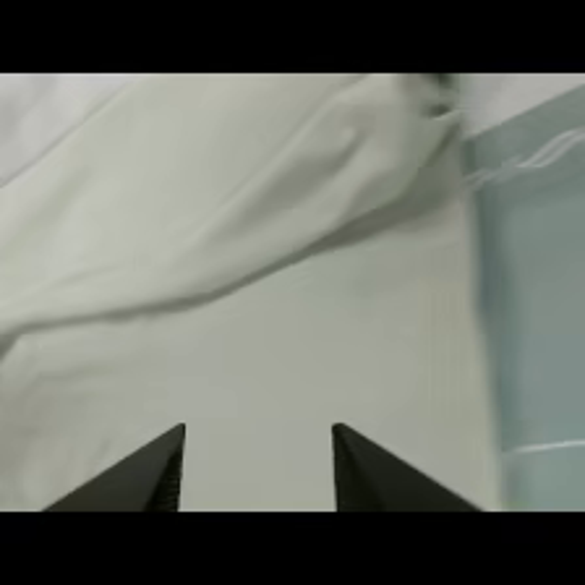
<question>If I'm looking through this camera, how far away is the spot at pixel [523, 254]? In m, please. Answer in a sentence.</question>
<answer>The spot at pixel [523, 254] has a depth from the camera of 0.256 m.</answer>
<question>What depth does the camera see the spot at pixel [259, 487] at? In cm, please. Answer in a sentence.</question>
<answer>The spot at pixel [259, 487] has a depth from the camera of 38.6 cm.</answer>
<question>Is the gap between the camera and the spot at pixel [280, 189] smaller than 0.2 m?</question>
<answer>nope</answer>
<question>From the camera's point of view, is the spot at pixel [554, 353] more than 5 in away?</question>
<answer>yep</answer>
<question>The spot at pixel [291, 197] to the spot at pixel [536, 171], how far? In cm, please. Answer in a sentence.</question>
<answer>The 3D distance between the spot at pixel [291, 197] and the spot at pixel [536, 171] comes to 13.4 cm.</answer>
